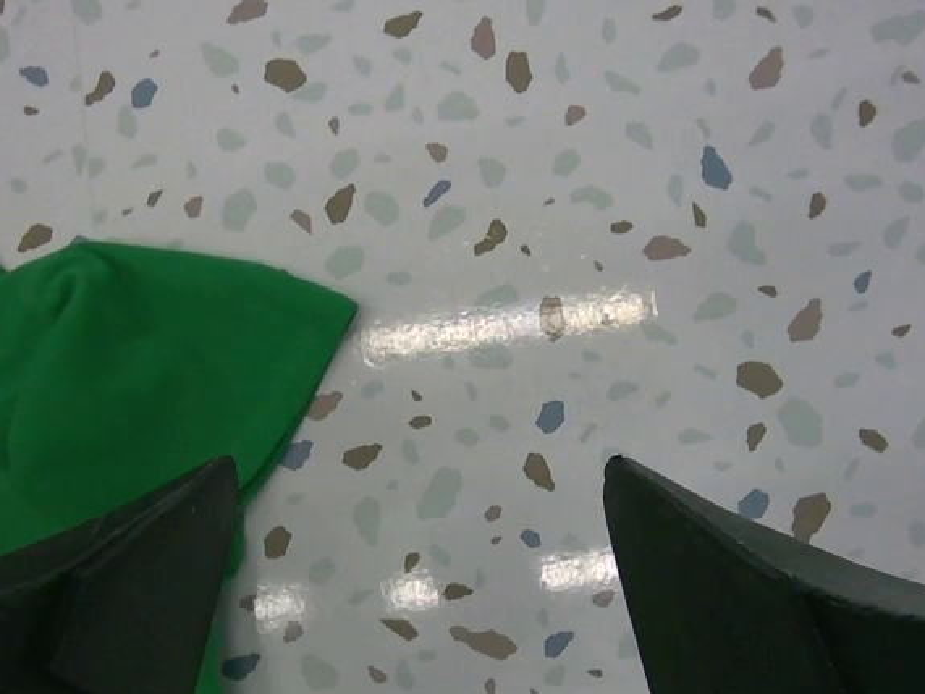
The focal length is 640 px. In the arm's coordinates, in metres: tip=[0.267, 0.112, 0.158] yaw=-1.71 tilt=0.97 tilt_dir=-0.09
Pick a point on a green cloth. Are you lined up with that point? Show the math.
Green cloth: pixel (65, 380)
Spot straight below the gripper: (448, 465)
Offset right in the image ≈ -0.160 m
Offset up in the image ≈ 0.036 m
Image right, in the arm's axes = (cos(yaw), sin(yaw)) = (cos(-1.71), sin(-1.71)) = (-0.139, -0.990)
Image up, in the arm's axes = (-sin(yaw), cos(yaw)) = (0.990, -0.139)
Move = offset right × image right + offset up × image up = -0.160 × (-0.139, -0.990) + 0.036 × (0.990, -0.139) = (0.058, 0.153) m
New position = tip + move = (0.267, 0.112) + (0.058, 0.153) = (0.325, 0.265) m
Distance to move = √(0.058² + 0.153²) = 0.164 m
Lined up (within 0.02 m)? 0.164 ≥ 0.02, so no
